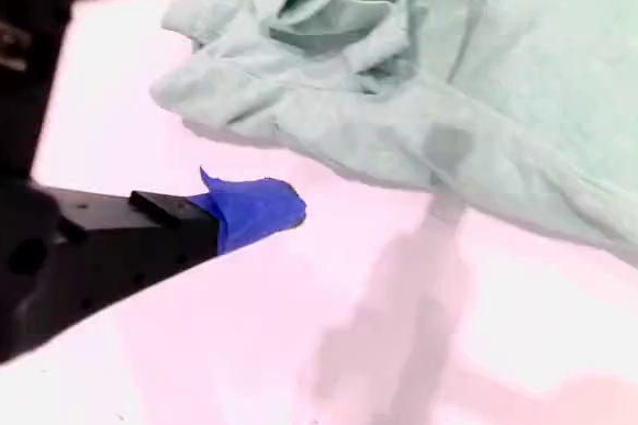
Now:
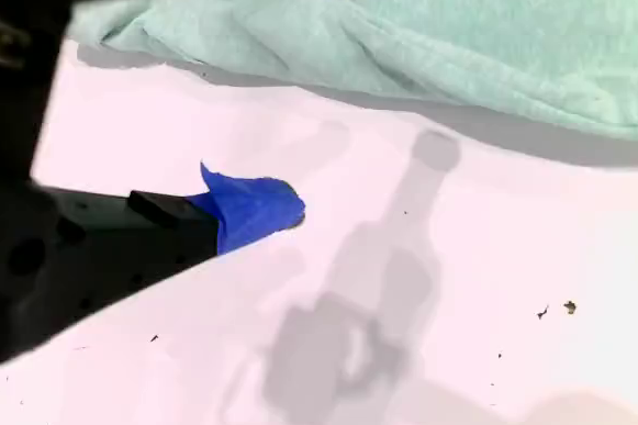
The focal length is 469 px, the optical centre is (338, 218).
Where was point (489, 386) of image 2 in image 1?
out of view
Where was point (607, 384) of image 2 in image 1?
out of view
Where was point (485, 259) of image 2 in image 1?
out of view
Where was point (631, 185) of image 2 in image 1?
out of view
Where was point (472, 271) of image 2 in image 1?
out of view
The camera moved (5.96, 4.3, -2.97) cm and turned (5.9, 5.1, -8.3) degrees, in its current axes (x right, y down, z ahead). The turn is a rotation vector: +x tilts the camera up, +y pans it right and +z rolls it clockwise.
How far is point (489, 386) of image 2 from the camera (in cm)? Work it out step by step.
Match in image 1: out of view, so can't triangulate
Depth ≈ 15.6 cm
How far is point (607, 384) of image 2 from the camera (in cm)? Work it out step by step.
Match in image 1: out of view, so can't triangulate
Depth ≈ 14.0 cm
